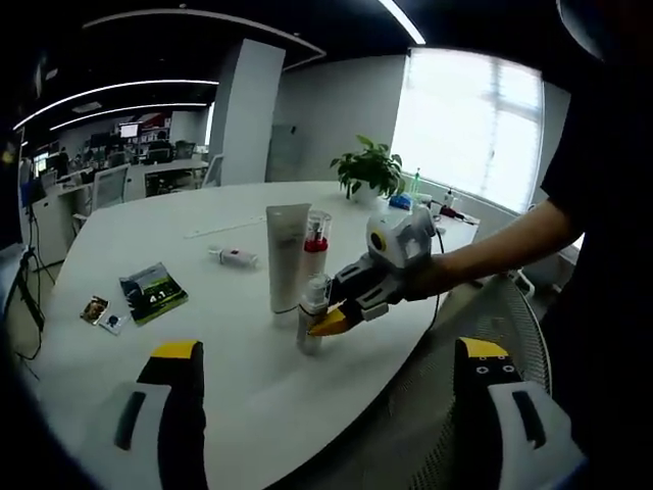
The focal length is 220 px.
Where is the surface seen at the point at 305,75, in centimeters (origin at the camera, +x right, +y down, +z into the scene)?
(-44.3, -297.4, 290.7)

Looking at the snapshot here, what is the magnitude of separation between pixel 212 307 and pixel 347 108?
3104mm

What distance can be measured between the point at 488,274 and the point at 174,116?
23.187 ft

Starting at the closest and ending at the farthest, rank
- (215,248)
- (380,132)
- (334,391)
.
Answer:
(334,391) → (215,248) → (380,132)

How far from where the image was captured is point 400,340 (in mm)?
320

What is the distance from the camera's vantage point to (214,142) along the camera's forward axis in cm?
254.0

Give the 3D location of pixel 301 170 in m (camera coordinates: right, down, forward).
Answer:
(-0.487, -1.228, 3.425)

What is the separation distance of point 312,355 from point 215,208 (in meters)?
0.70

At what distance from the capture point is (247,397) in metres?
0.20

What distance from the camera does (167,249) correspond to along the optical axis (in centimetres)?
43.4

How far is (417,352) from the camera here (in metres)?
0.31

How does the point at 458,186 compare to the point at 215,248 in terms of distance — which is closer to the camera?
the point at 215,248

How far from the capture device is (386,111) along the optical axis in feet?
7.52

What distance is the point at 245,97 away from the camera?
225.0cm

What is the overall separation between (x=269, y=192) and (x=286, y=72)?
377.2 cm

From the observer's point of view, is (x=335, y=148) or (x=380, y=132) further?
(x=335, y=148)

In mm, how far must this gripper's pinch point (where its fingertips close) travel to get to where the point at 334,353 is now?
191

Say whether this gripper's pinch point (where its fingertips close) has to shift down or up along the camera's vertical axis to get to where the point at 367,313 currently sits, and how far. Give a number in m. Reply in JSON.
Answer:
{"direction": "down", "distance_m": 0.030}

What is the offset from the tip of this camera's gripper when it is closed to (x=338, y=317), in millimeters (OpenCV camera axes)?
(11, 34, 116)

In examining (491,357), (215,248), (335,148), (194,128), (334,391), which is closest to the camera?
(491,357)

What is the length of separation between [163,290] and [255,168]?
9.695 ft

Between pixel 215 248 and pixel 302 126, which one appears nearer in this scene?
pixel 215 248

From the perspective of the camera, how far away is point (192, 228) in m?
0.56

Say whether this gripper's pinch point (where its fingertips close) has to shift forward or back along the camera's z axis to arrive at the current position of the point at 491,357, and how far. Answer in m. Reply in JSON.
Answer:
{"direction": "back", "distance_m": 0.053}

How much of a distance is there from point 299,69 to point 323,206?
3653mm

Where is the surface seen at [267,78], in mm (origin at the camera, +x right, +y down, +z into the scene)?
(-894, -2367, 2295)

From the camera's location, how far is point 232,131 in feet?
7.79
